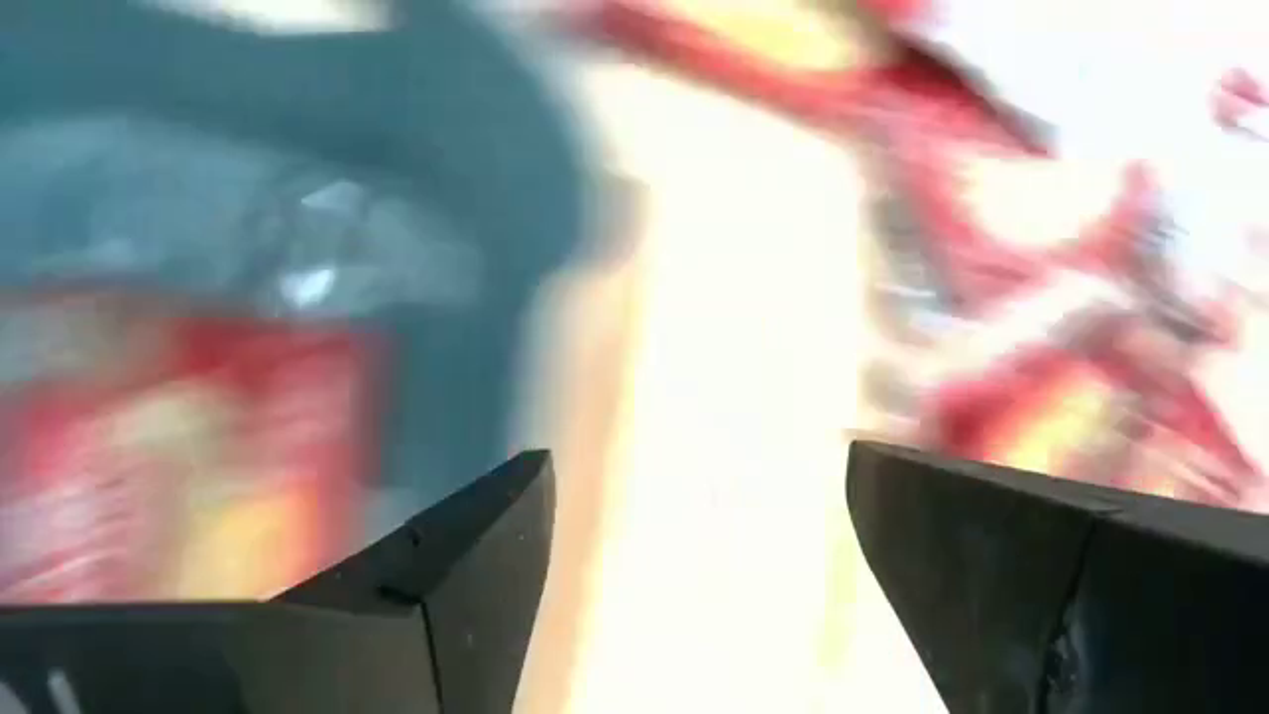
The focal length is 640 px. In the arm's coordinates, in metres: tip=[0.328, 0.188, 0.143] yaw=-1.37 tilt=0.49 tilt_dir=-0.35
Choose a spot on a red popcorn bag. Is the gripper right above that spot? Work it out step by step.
Red popcorn bag: pixel (782, 50)
Going straight down, the gripper lands at: (566, 433)
Error right in the picture ≈ 0.094 m
Error up in the picture ≈ 0.168 m
Picture right, in the arm's axes = (cos(yaw), sin(yaw)) = (cos(-1.37), sin(-1.37)) = (0.199, -0.980)
Picture up, in the arm's axes = (-sin(yaw), cos(yaw)) = (0.980, 0.199)
Move = error right * picture right + error up * picture up = 0.094 * (0.199, -0.980) + 0.168 * (0.980, 0.199) = (0.183, -0.059) m
Goal = tip + move = (0.328, 0.188) + (0.183, -0.059) = (0.511, 0.129) m
Distance to move = sqrt(0.183^2 + (-0.059)^2) = 0.192 m
Lined up (within 0.02 m)? 0.192 >= 0.02, so no
